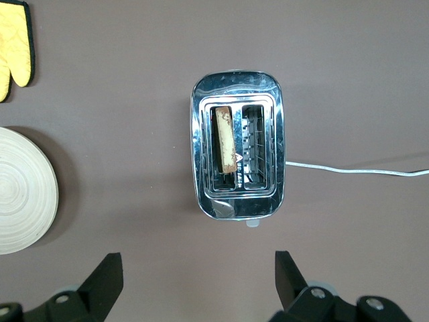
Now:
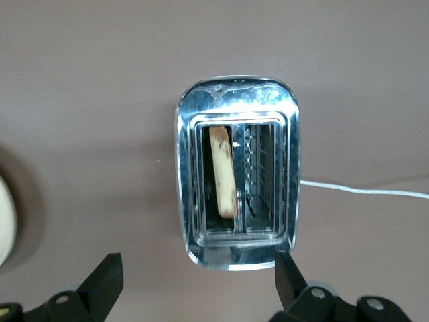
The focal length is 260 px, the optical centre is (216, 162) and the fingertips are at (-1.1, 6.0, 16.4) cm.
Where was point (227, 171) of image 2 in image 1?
[228, 134]
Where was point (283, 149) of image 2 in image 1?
[271, 124]
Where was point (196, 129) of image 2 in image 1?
[205, 109]
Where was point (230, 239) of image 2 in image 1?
[233, 195]
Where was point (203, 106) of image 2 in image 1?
[211, 91]
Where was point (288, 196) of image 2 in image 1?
[276, 159]
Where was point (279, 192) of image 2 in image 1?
[269, 157]
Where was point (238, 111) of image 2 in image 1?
[236, 95]
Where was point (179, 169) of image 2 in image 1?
[193, 139]
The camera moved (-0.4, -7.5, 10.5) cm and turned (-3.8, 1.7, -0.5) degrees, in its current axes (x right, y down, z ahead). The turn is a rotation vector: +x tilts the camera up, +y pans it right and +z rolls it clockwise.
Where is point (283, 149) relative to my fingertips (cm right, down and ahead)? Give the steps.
Match in image 1: (271, 124)
Lens distortion: small
Without the rotation = (271, 124) rotated by (3.8, -1.7, 0.5) degrees = (264, 107)
Parallax in y = 107 − 149 = -42 px
Pixels from centre = 107 − 162 = -55 px
Depth = (focal length × move down − pixels from centre × move ahead) / parallax = (260 × (-7.5) − (-55) × 10.5) / (-42) = (-1950 − (-577.5)) / (-42) = -1372.5 / (-42) = 32.7 cm
Right of the camera = (x − centre x) × depth / focal length = (283 − 216) × 32.7 / 260 = 8.4 cm
Down from the camera = (y − centre y) × depth / focal length = (149 − 162) × 32.7 / 260 = -1.6 cm
From the fingertips = (right, down, depth) − fingertips = (8.4, -1.6, 32.7) − (-1.1, 6.0, 16.4) = (9.5, -7.6, 16.3) cm
Between the fingers? no
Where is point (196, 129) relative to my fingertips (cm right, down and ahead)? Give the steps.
Match in image 1: (205, 109)
Lens distortion: small
Without the rotation = (205, 109) rotated by (3.8, -1.7, 0.5) degrees = (198, 91)
Parallax in y = 91 − 129 = -38 px
Pixels from centre = 91 − 162 = -71 px
Depth = (focal length × move down − pixels from centre × move ahead) / parallax = (260 × (-7.5) − (-71) × 10.5) / (-38) = (-1950 − (-745.5)) / (-38) = -1204.5 / (-38) = 31.7 cm
Right of the camera = (x − centre x) × depth / focal length = (196 − 216) × 31.7 / 260 = -2.4 cm
Down from the camera = (y − centre y) × depth / focal length = (129 − 162) × 31.7 / 260 = -4.0 cm
From the fingertips = (right, down, depth) − fingertips = (-2.4, -4.0, 31.7) − (-1.1, 6.0, 16.4) = (-1.3, -10.0, 15.3) cm
Between the fingers? no
